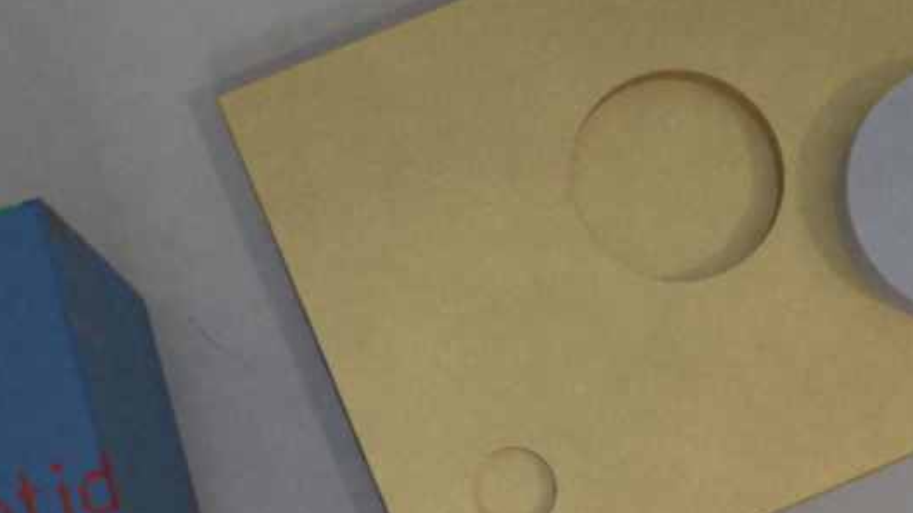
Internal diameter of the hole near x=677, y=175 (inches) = 1.4
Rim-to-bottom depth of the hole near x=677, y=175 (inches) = 0.3
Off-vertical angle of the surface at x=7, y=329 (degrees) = 90
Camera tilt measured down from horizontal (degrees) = 81
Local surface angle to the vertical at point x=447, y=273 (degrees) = 90
